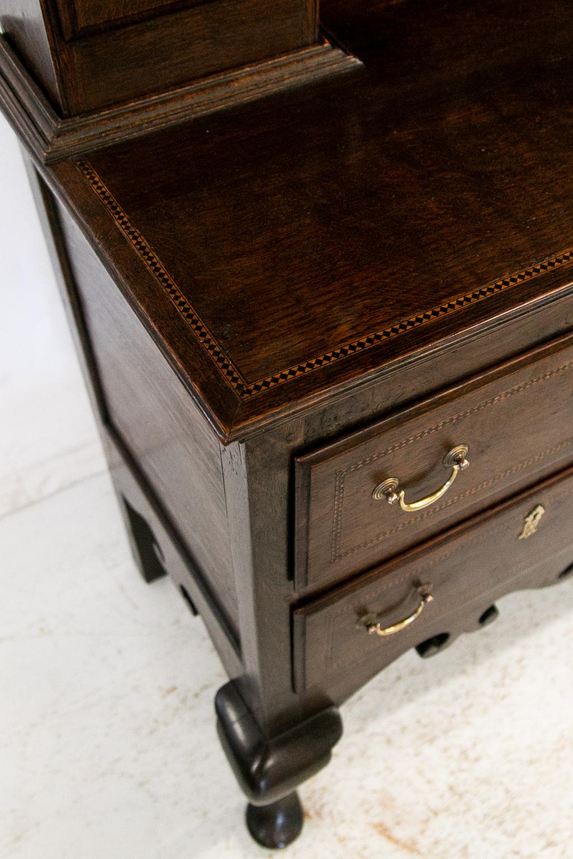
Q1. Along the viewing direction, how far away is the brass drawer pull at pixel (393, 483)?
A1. 1.16 m

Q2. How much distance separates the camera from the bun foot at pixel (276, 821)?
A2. 1.47 m

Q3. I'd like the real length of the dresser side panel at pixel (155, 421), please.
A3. 0.44 m

